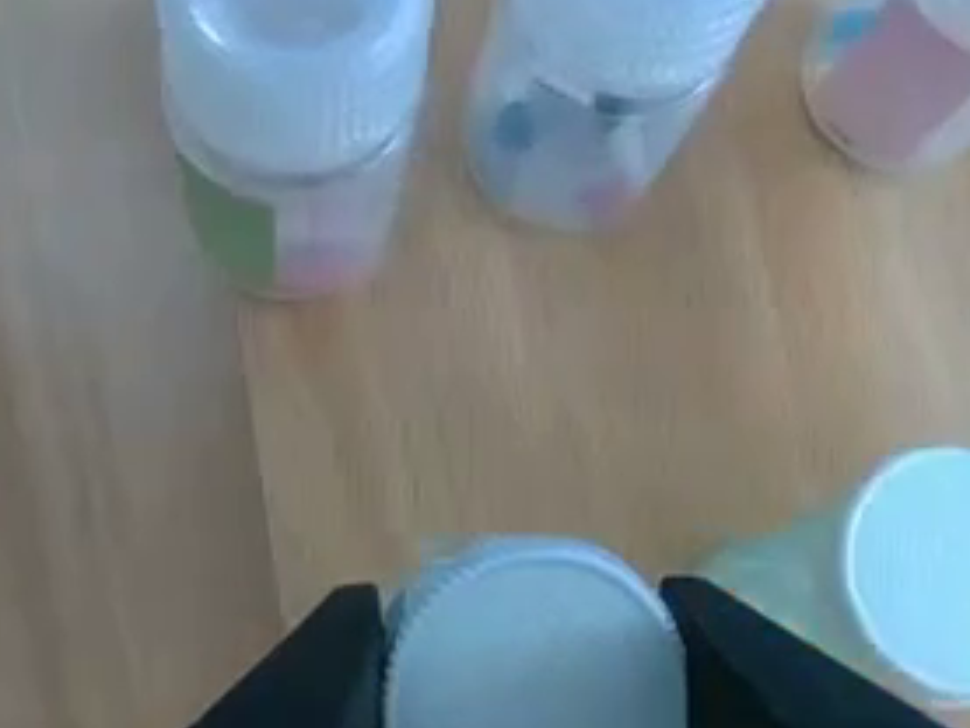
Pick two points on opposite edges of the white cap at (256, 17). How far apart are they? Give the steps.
Real span ≈ 3.1 cm
Opposite edges: (159, 17), (428, 17)
Span in the image = 428 - 159 = 269 px
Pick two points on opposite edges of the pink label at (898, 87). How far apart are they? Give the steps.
Real span ≈ 1.9 cm
Opposite edges: (850, 46), (940, 124)
Span in the image = √((940 - 850)² + (124 - 46)²) = 119 px
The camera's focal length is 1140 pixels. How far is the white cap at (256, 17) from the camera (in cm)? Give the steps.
Depth = focal length · real span / span in the image = 1140 · 3.1 / 269 = 13.1 cm
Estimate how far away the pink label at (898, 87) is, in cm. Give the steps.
Depth = focal length · real span / span in the image = 1140 · 1.9 / 119 = 18.2 cm
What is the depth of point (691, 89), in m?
0.15
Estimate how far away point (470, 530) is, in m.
0.18
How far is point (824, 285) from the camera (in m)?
0.19
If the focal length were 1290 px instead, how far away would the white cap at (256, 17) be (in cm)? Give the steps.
Depth = focal length · real span / span in the image = 1290 · 3.1 / 269 = 14.9 cm
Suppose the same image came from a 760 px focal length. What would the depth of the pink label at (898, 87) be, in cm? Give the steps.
Depth = focal length · real span / span in the image = 760 · 1.9 / 119 = 12.1 cm
